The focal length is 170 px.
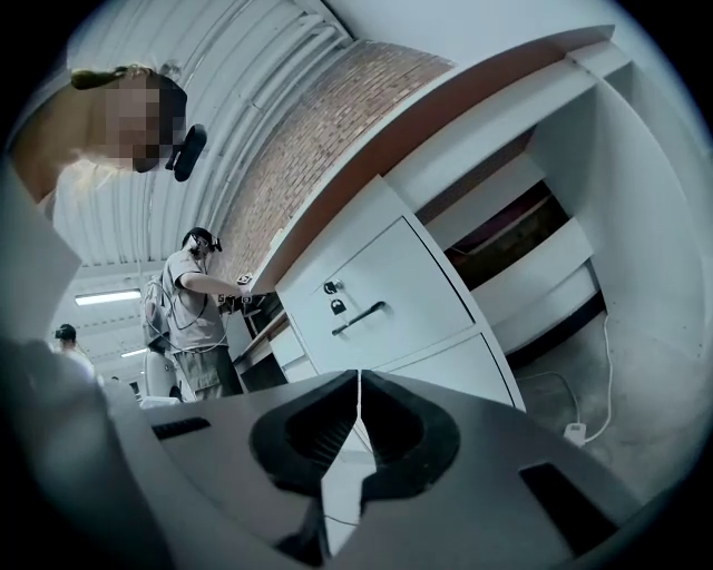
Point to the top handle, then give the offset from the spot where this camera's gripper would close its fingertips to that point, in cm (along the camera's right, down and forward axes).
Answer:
(360, 316), offset (1.0, -0.7, 14.5)

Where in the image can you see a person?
(196, 312)

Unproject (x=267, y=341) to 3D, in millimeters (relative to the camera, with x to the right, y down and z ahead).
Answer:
(-407, 247, 687)

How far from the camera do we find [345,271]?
275 mm

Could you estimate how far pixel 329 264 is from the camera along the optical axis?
29.1 centimetres

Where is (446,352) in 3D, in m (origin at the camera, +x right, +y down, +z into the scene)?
(0.122, 0.092, 0.210)

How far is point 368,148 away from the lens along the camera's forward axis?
17.7cm

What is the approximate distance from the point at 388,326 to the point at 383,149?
0.253 m

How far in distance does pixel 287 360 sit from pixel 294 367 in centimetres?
4.3

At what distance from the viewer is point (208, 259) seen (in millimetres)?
2254

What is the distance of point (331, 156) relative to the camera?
0.917 m

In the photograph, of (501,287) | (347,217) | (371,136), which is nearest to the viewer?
(371,136)

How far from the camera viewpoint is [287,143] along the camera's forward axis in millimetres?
1107

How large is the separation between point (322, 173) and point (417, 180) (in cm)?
99.9

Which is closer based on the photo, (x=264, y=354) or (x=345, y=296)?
(x=345, y=296)

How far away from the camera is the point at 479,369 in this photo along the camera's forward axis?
0.187 meters

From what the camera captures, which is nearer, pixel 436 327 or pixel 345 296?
pixel 436 327

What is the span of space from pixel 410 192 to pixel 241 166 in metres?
2.124

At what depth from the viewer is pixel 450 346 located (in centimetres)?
20.6
